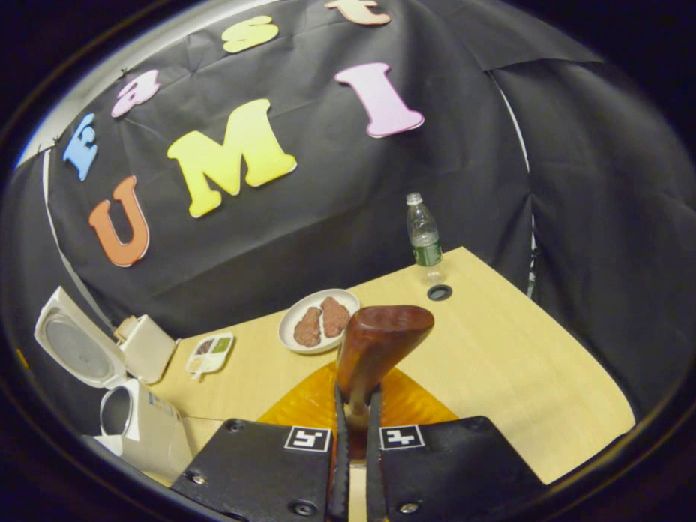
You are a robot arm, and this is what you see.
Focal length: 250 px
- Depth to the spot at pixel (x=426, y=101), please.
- 537 mm
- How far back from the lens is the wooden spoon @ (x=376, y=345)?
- 75 mm
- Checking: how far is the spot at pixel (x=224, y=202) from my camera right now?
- 615 mm
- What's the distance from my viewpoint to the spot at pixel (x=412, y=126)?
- 564 mm
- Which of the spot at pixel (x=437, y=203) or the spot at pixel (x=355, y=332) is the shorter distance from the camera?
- the spot at pixel (x=355, y=332)
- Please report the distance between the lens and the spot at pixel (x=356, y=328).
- 78 mm
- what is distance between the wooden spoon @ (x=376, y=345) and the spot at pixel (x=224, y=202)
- 689 mm
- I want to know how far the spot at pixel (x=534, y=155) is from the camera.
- 543 mm
